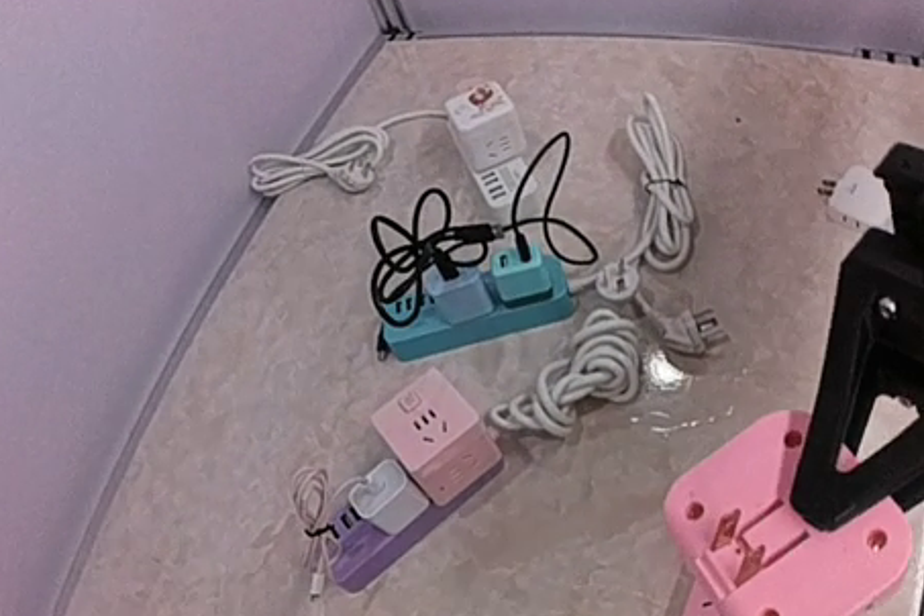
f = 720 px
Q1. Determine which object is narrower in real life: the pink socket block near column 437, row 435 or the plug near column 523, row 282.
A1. plug

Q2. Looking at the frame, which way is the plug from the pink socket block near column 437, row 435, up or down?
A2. up

